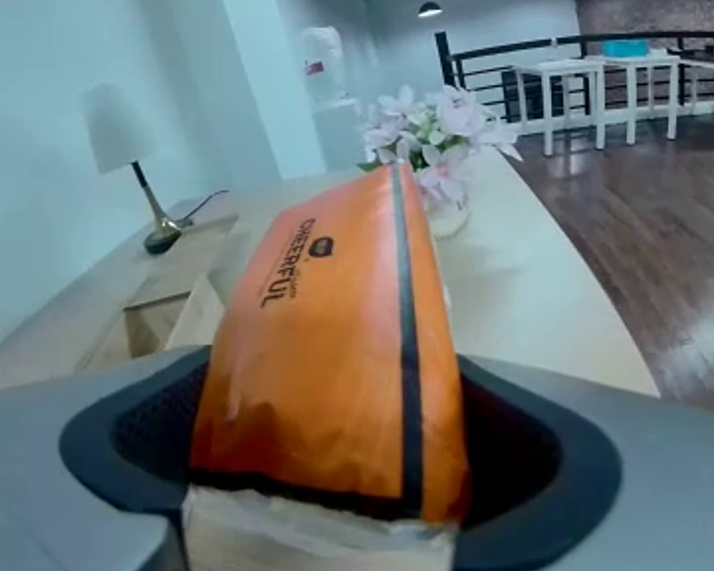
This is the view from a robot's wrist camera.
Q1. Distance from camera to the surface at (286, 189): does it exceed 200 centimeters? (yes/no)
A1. no

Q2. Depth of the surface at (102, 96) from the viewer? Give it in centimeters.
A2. roughly 38.9 centimeters

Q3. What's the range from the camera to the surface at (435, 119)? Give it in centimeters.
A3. roughly 30.3 centimeters

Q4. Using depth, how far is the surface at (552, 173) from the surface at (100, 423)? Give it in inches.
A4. roughly 100.7 inches

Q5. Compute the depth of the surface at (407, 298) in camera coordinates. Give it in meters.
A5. roughly 0.099 meters

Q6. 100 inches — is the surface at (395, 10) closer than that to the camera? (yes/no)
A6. no

